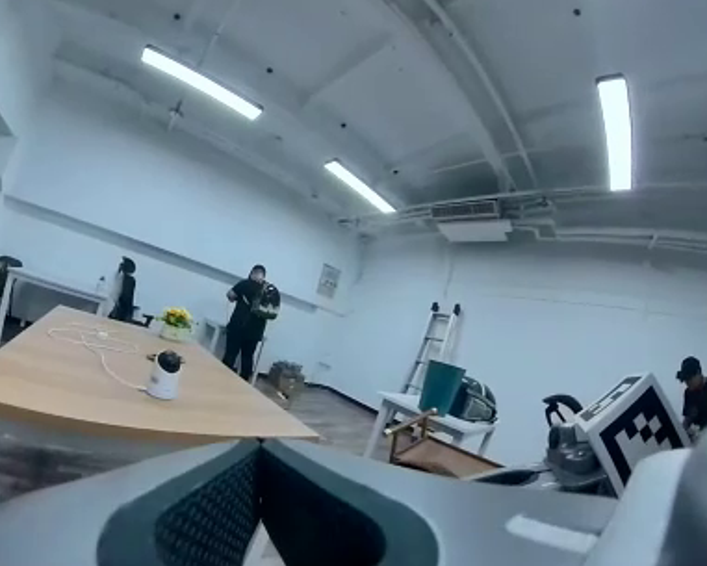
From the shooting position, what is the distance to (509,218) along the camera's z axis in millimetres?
3568

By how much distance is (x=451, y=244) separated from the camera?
4533 millimetres

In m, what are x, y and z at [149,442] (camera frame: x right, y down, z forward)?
(-0.344, 0.291, 0.361)

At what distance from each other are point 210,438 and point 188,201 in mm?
3517

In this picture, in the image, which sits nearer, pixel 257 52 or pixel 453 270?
pixel 257 52

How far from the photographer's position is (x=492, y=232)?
3.682 metres

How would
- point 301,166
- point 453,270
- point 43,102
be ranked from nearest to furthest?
1. point 43,102
2. point 301,166
3. point 453,270

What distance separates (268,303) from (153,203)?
1.934m

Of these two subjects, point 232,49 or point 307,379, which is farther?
point 307,379

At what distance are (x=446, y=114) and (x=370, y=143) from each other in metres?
1.014

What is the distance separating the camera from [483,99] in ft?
8.372

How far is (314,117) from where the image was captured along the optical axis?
302.2 cm

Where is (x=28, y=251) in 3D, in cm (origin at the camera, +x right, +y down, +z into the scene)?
(-349.4, -45.7, 175.5)

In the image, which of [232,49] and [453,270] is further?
[453,270]

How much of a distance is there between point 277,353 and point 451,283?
9.362ft

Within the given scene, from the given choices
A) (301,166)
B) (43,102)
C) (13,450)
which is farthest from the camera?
(301,166)

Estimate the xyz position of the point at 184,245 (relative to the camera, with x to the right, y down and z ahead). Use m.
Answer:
(-2.115, -0.520, 3.133)

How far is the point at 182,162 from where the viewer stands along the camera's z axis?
3030 millimetres

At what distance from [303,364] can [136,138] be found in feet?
13.913

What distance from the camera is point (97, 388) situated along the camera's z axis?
395 millimetres

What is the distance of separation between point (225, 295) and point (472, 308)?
3453 mm

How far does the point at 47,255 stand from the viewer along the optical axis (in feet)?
6.325

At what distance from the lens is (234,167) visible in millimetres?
3570
